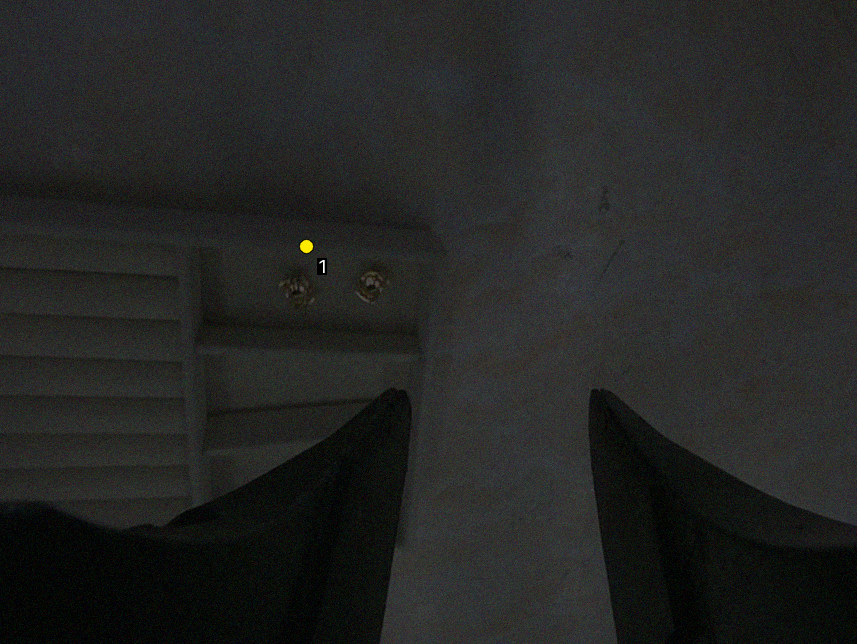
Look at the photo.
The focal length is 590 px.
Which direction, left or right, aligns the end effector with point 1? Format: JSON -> {"value": "left"}
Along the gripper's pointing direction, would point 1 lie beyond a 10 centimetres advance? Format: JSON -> {"value": false}
